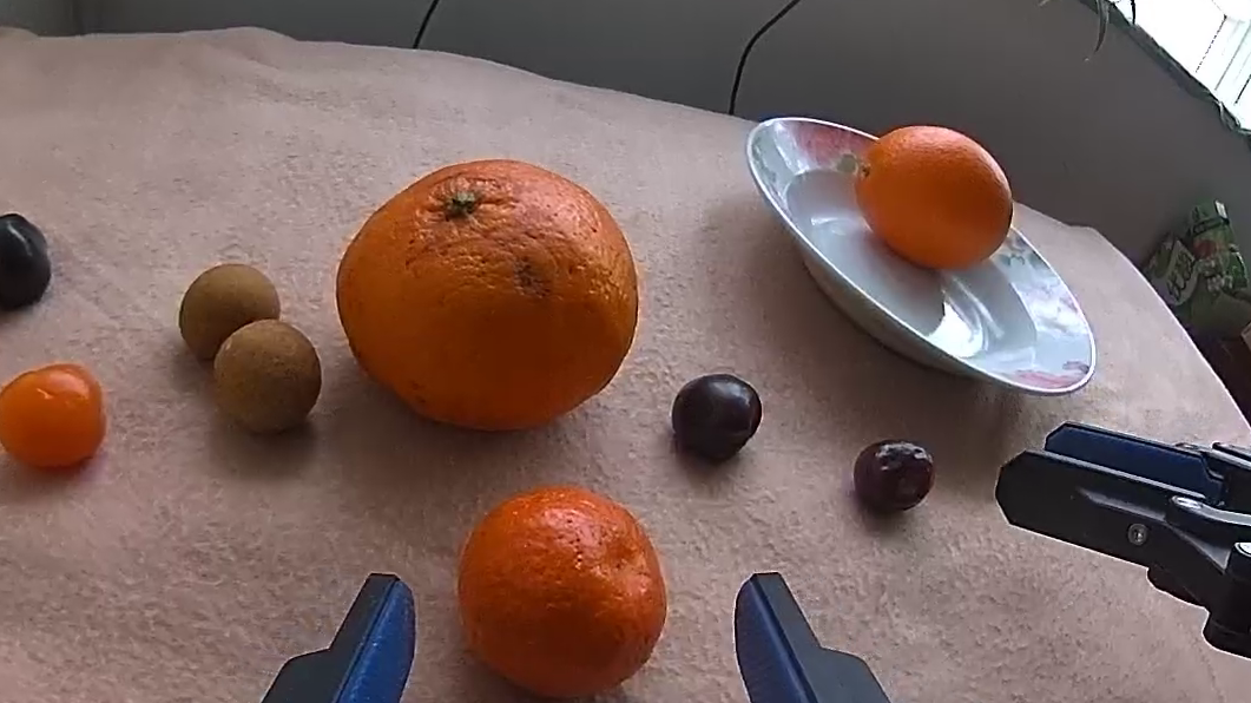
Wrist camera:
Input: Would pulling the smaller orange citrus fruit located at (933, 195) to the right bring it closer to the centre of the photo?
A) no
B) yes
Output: A
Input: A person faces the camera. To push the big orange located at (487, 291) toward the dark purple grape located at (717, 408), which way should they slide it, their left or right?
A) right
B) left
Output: B
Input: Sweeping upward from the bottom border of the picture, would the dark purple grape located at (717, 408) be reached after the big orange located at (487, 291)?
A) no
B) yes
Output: A
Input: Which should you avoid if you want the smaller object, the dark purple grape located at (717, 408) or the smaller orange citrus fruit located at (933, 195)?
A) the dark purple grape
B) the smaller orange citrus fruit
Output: B
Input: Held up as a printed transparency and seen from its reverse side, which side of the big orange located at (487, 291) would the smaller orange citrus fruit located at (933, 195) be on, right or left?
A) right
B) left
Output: B
